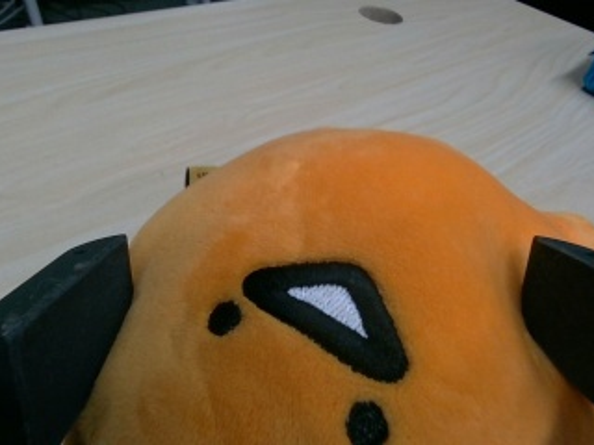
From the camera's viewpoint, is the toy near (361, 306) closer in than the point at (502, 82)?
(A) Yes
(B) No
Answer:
A
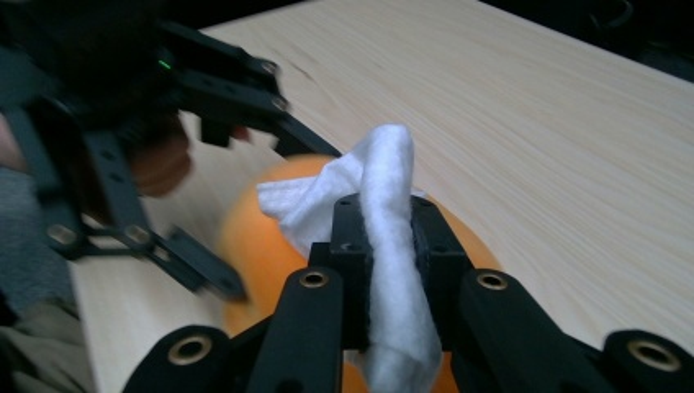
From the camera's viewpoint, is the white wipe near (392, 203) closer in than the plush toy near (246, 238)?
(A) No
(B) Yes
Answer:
B
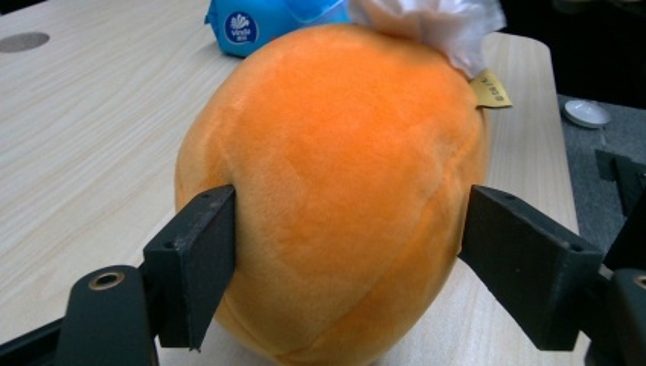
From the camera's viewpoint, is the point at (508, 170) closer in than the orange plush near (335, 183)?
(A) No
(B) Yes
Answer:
A
